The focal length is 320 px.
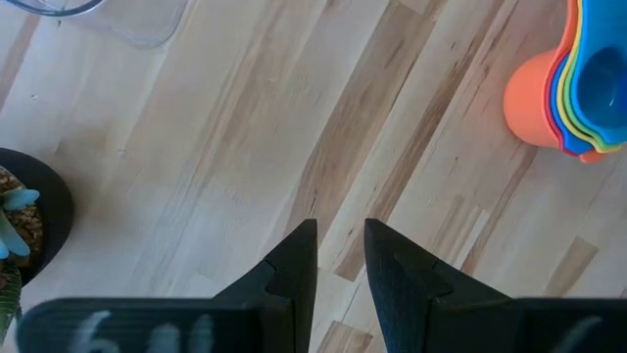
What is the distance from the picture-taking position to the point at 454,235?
0.29 m

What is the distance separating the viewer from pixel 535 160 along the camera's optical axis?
0.29 meters

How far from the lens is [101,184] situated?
25.2 cm

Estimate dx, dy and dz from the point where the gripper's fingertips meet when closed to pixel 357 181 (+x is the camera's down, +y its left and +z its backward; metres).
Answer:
(-0.017, -0.026, -0.167)

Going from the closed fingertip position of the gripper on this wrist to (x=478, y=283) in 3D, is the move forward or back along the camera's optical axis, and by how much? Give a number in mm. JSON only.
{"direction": "back", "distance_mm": 45}

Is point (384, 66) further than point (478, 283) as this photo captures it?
Yes

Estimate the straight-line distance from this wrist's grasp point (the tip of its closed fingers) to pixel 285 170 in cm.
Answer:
16.4

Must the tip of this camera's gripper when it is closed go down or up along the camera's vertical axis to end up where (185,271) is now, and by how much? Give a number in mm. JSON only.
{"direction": "down", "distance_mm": 59}

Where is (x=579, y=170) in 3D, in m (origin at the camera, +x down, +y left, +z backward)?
(-0.009, -0.252, -0.300)

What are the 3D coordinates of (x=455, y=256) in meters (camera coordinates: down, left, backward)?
(0.073, -0.131, -0.298)

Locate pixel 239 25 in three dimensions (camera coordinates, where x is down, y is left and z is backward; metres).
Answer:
(-0.121, 0.060, -0.247)

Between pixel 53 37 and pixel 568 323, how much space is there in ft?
1.05

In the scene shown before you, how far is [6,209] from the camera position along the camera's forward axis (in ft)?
0.57

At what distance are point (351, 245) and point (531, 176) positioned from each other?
0.597 feet

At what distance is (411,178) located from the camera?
0.925 feet

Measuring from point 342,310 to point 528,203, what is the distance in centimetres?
20.3

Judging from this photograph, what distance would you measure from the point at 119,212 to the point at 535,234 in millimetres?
377

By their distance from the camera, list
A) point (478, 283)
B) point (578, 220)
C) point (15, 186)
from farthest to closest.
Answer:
point (578, 220) > point (15, 186) > point (478, 283)

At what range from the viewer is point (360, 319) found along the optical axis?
0.973ft

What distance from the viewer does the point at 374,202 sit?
281mm

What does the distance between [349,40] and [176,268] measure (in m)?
0.24

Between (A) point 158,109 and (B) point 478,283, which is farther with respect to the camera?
(A) point 158,109

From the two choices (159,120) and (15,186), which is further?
(159,120)

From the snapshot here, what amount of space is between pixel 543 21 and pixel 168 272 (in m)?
0.39

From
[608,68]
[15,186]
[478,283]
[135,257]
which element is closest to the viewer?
[478,283]

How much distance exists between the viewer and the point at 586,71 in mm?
214

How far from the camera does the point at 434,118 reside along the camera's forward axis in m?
0.28
